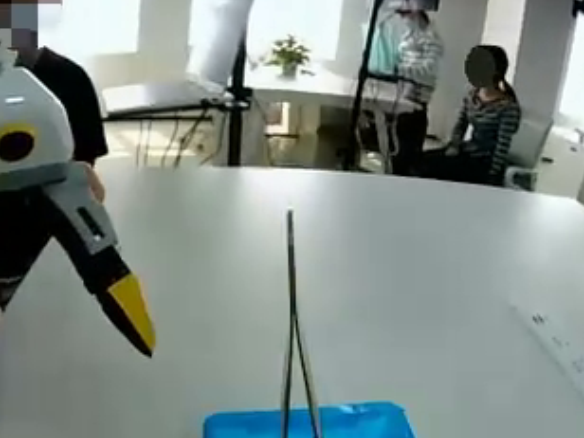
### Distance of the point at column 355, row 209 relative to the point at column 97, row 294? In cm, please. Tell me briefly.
Looks like 48.6 cm.

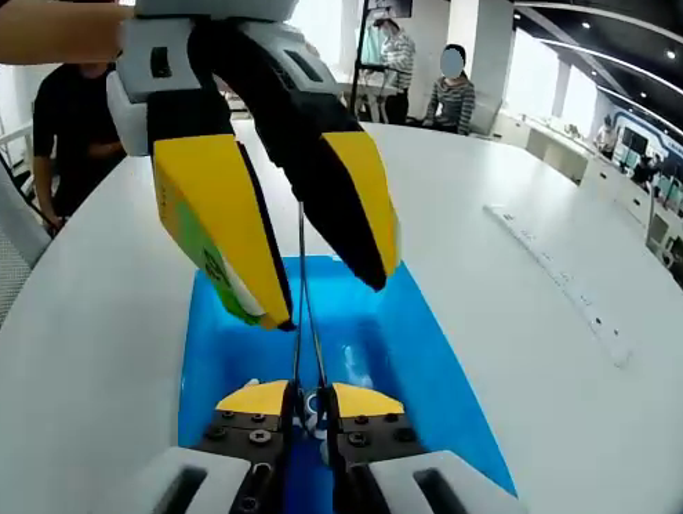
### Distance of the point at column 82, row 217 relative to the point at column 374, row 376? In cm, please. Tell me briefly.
Looks like 37.2 cm.

